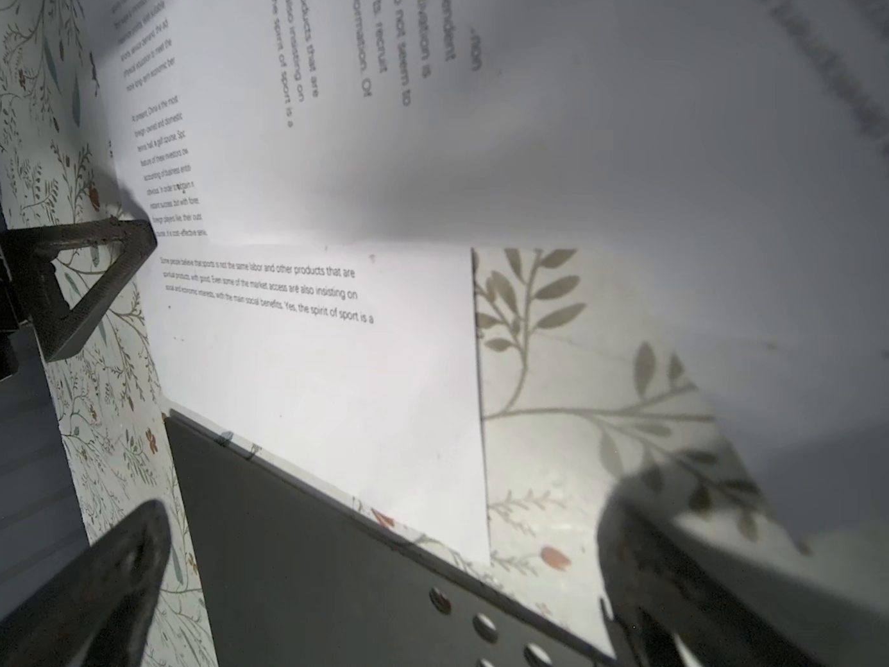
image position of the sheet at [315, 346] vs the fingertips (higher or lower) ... higher
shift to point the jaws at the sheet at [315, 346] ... 2.3 centimeters left / 0.1 centimeters up
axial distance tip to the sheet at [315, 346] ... 6.3 centimeters
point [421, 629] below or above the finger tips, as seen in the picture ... below
